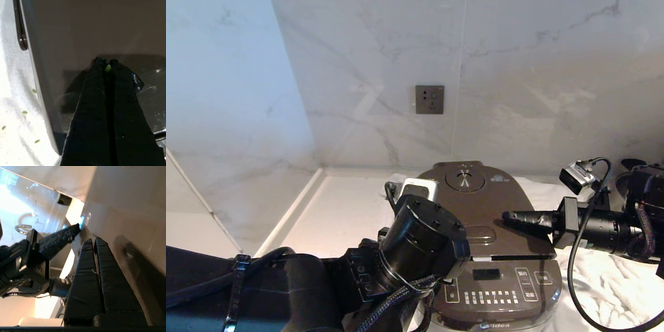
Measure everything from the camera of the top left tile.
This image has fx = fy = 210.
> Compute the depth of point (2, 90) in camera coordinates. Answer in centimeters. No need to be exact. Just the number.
35
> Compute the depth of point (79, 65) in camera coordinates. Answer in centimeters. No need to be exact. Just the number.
18
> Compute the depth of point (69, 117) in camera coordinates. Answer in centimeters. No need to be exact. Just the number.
16
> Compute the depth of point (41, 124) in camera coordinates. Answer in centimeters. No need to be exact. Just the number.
34
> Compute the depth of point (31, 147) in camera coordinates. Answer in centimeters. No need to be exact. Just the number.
33
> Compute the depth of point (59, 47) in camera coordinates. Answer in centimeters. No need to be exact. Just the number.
18
